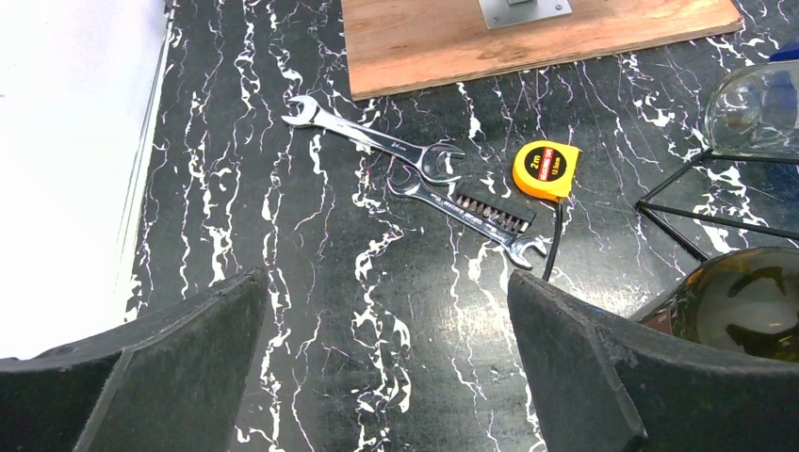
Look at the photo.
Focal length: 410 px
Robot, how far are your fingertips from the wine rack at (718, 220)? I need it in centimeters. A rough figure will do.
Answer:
37 cm
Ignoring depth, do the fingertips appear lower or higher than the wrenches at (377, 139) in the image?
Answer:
lower
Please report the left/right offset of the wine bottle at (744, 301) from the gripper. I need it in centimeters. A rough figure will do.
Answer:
15 cm right
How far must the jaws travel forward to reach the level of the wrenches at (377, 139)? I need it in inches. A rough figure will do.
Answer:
11 in
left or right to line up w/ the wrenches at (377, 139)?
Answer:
left
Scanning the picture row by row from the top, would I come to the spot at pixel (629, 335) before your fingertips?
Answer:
no
